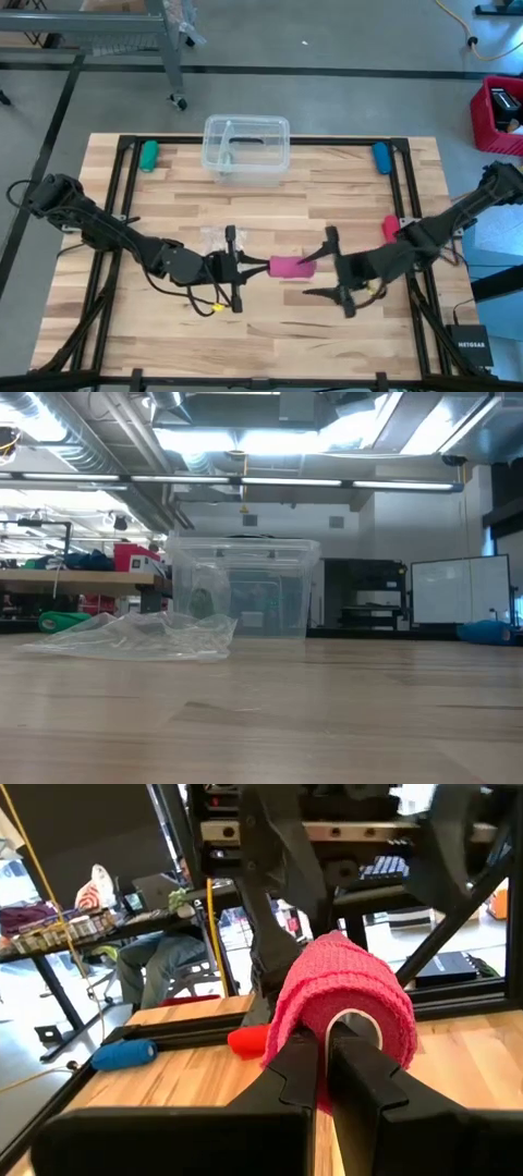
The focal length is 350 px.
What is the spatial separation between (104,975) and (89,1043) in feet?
3.061

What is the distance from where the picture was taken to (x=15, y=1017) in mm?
3792

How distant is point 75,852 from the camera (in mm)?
3345

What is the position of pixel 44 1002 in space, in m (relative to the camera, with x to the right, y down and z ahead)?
(-2.346, 0.244, 3.929)

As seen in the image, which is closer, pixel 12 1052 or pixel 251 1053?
pixel 251 1053

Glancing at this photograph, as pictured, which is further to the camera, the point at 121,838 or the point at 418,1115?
the point at 121,838

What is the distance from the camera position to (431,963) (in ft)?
2.092

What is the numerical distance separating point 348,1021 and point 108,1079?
64.3 centimetres

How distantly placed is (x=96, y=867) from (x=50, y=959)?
0.943 m

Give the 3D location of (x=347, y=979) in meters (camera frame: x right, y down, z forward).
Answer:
(0.026, 0.000, 0.104)

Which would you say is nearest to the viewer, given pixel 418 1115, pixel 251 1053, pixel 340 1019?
pixel 418 1115

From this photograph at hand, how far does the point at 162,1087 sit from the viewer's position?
1.895 feet

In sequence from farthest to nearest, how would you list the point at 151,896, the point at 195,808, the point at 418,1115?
the point at 151,896
the point at 195,808
the point at 418,1115

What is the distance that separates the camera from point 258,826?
18.3cm

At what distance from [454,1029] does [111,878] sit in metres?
3.483

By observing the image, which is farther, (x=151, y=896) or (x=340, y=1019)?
(x=151, y=896)

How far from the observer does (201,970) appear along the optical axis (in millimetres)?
2773

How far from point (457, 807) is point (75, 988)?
3760mm

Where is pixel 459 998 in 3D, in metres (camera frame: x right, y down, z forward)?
(0.321, 0.031, 0.548)

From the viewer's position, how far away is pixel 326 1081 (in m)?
0.094

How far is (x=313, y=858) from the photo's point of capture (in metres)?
0.169

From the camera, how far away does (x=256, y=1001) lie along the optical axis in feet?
2.301

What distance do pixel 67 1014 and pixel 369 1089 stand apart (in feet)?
11.244
